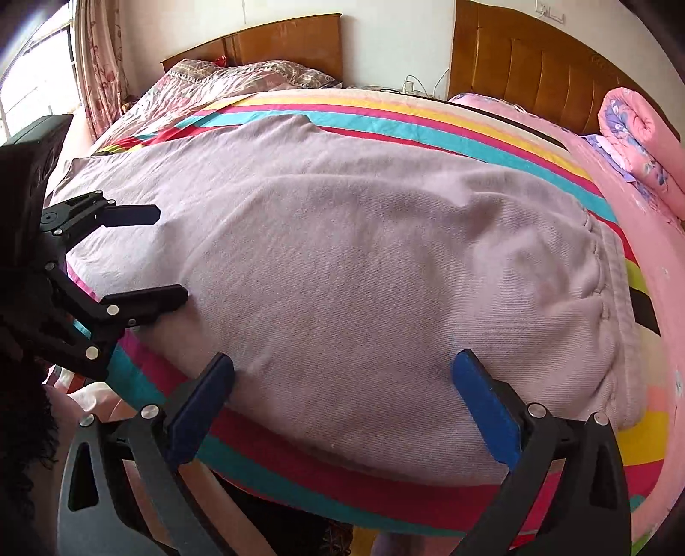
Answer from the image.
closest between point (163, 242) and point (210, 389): point (210, 389)
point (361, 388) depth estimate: 10.6 cm
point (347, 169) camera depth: 21.1 cm
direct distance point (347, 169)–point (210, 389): 19.4 cm
